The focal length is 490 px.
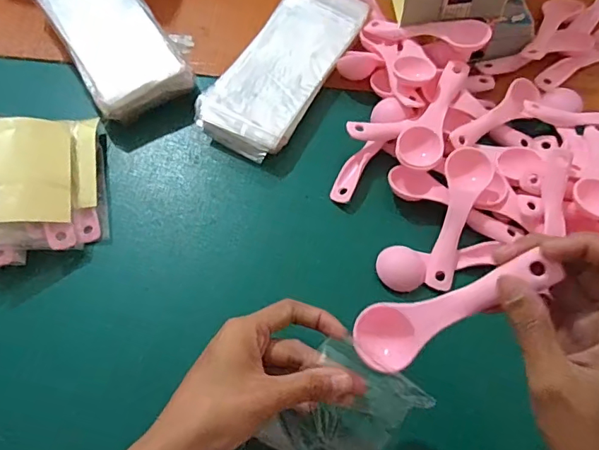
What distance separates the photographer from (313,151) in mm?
432

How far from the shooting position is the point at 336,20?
456mm

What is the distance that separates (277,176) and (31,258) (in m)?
0.21

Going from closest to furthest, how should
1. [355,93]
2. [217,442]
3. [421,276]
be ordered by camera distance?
1. [217,442]
2. [421,276]
3. [355,93]

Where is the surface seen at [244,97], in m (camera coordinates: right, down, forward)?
(-0.051, -0.115, 0.431)

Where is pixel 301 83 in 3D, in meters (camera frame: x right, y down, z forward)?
(0.001, -0.127, 0.432)

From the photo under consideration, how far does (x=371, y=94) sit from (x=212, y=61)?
15.9cm

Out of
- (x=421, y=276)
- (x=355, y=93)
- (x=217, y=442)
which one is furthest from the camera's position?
(x=355, y=93)

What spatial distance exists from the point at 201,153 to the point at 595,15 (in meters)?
0.42

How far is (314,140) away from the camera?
437mm

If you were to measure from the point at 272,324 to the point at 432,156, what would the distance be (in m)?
0.20

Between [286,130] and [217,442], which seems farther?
[286,130]

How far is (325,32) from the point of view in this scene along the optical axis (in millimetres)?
452

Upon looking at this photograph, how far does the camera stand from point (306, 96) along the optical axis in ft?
1.40

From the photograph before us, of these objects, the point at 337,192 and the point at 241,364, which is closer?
the point at 241,364

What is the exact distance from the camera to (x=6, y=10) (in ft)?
1.61

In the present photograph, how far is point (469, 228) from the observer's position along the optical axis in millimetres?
396

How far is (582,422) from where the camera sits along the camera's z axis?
0.744 feet

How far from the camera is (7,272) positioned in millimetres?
372

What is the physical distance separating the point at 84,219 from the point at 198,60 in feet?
0.64

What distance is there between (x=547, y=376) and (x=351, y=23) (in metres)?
0.35

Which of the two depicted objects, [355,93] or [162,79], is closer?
[162,79]

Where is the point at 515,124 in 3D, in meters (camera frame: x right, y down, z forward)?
(0.191, -0.091, 0.446)
